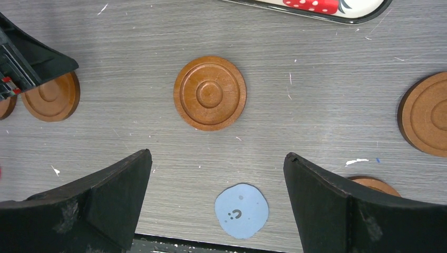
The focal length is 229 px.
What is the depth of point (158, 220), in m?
0.384
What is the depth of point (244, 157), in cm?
34.7
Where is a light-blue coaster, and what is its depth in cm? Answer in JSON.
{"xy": [241, 210], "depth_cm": 35.5}
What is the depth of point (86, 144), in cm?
39.2
